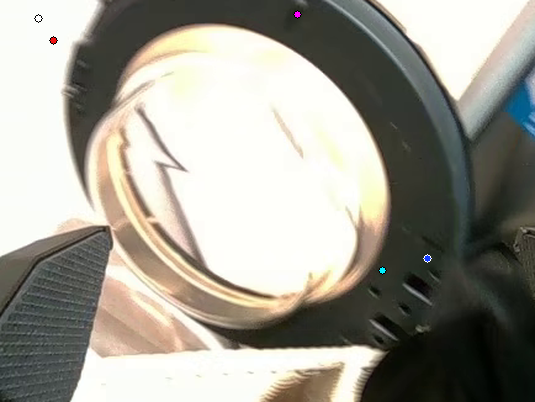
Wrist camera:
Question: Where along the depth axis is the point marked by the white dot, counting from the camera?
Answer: about 115.4 cm

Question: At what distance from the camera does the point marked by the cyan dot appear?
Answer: about 39.8 cm

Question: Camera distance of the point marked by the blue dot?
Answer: about 37.5 cm

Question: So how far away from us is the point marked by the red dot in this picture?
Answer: about 111.6 cm

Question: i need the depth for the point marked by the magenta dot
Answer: about 33.4 cm

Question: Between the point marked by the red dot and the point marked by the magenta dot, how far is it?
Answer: about 97.2 cm

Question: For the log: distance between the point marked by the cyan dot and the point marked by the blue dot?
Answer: about 3.9 cm

